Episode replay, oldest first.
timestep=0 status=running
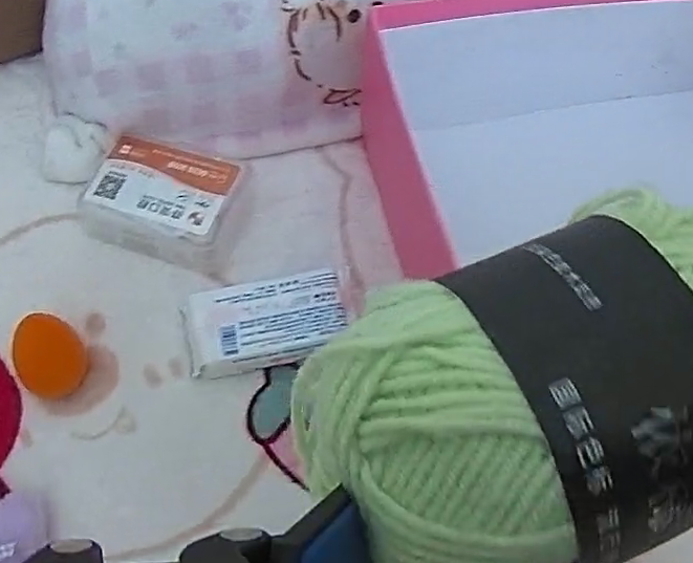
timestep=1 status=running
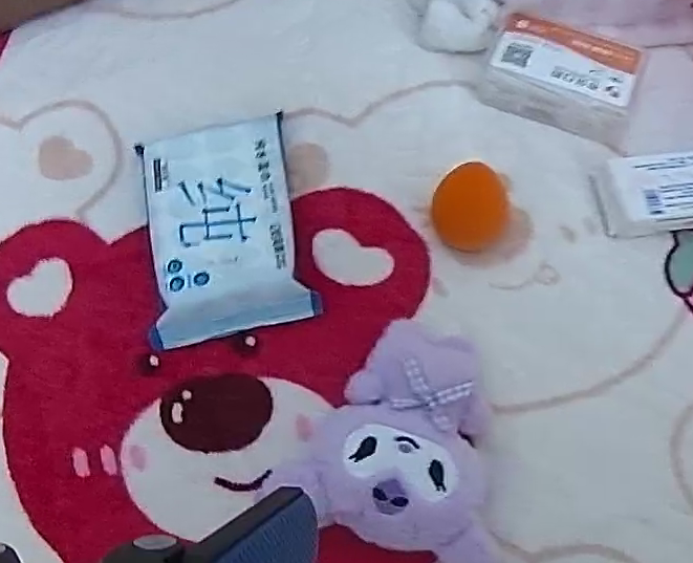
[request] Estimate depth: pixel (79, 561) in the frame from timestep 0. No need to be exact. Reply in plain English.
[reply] Looking through the camera, pixel (79, 561) in the frame from timestep 0 is about 93mm away.
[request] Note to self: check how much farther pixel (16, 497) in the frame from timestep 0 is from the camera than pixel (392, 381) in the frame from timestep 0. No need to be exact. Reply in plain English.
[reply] The depth gap between pixel (392, 381) in the frame from timestep 0 and the farther pixel (16, 497) in the frame from timestep 0 is 217mm.
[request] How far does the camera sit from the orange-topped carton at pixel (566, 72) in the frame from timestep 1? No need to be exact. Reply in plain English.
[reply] Seen from the camera, the orange-topped carton at pixel (566, 72) in the frame from timestep 1 lies at a depth of 413mm.
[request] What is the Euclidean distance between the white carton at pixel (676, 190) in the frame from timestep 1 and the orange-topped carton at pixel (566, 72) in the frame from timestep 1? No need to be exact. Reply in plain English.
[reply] distance from the white carton at pixel (676, 190) in the frame from timestep 1 to the orange-topped carton at pixel (566, 72) in the frame from timestep 1 is roughly 90mm
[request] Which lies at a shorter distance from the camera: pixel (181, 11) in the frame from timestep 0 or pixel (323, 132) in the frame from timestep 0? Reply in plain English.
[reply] Of pixel (181, 11) in the frame from timestep 0 and pixel (323, 132) in the frame from timestep 0, the lower depth value goes to pixel (181, 11) in the frame from timestep 0.
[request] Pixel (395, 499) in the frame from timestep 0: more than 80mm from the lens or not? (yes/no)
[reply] yes
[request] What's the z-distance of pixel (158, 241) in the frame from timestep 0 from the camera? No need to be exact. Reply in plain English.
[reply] The camera is separated from pixel (158, 241) in the frame from timestep 0 by 417mm.
